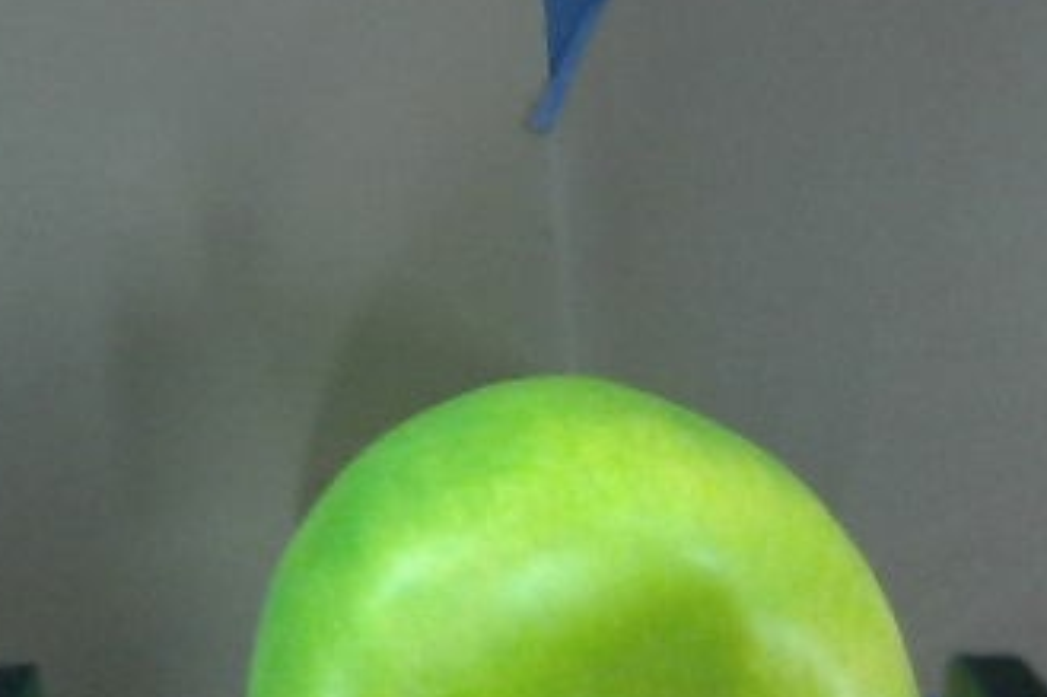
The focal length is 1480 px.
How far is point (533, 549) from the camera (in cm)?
15.5
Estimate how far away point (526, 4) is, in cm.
21.3
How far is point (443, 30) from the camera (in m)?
0.212
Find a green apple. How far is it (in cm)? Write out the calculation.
Pixel: (583, 669)
Edges: (256, 649), (905, 649)
Size in the image = 905 − 256 = 649 px
True size ≈ 7.2 cm
Depth = focal length × true size / size in the image = 1480 × 7.2 / 649 = 16.4 cm
